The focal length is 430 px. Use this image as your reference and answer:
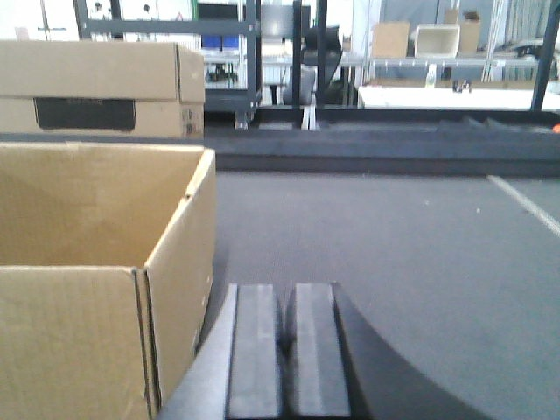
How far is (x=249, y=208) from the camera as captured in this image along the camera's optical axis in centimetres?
84.9

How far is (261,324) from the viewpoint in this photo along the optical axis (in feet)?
0.303

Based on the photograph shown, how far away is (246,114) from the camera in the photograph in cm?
171.0

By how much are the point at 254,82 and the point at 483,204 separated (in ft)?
3.554

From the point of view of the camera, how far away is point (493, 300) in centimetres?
57.2

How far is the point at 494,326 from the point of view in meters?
0.524

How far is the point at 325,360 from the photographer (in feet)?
0.270

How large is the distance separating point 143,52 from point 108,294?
33.19 inches

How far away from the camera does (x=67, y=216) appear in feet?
1.878

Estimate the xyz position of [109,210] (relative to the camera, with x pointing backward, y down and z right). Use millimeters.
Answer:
(-572, 19, -222)

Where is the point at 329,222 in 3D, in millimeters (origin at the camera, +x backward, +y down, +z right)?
(-791, 48, 92)

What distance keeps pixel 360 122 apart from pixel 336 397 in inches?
70.95

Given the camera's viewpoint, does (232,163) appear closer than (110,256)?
No

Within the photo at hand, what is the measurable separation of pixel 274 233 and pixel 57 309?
0.495m

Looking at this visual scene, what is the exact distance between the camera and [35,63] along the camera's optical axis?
974mm

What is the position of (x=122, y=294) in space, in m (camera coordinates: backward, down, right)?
(-0.270, 0.061, -0.097)

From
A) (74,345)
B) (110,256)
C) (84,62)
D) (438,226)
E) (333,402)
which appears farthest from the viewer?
(84,62)

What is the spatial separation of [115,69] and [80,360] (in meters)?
0.849

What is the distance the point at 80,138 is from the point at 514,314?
0.940 metres

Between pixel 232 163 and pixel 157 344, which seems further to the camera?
pixel 232 163

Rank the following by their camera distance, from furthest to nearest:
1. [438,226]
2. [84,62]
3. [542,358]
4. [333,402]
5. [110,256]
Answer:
[84,62], [438,226], [110,256], [542,358], [333,402]

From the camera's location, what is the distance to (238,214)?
0.823 metres

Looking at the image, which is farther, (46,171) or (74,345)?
(46,171)
